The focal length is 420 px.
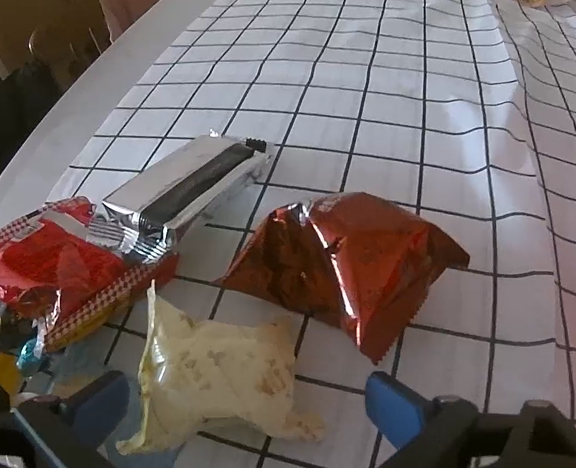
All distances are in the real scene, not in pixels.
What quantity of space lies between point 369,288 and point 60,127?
34.0cm

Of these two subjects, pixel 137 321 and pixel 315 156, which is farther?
pixel 315 156

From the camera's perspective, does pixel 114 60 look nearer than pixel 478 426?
No

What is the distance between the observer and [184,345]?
0.481 feet

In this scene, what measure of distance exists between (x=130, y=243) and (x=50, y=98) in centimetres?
57.7

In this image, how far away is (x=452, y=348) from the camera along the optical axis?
184 millimetres

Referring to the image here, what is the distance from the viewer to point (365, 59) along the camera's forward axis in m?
0.348

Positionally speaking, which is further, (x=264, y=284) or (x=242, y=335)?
(x=264, y=284)

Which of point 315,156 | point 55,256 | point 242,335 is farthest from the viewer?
point 315,156

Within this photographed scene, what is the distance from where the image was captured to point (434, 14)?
1.327 ft

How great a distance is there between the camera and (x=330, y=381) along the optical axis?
0.595ft

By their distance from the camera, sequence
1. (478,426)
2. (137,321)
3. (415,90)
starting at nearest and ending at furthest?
1. (478,426)
2. (137,321)
3. (415,90)

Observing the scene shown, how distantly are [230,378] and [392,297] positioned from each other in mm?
69

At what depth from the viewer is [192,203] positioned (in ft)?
0.665

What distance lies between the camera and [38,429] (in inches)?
2.49

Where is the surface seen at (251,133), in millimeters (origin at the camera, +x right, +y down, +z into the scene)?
(-26, -73, 297)

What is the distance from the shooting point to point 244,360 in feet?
0.490

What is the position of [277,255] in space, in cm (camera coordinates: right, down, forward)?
(-0.5, 0.9, 18.1)

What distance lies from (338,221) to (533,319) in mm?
113

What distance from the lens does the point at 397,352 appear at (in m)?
0.186

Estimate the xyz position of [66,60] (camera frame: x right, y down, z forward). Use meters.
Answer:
(-0.383, -0.324, 0.624)

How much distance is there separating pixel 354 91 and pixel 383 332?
0.226m

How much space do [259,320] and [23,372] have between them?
123 mm
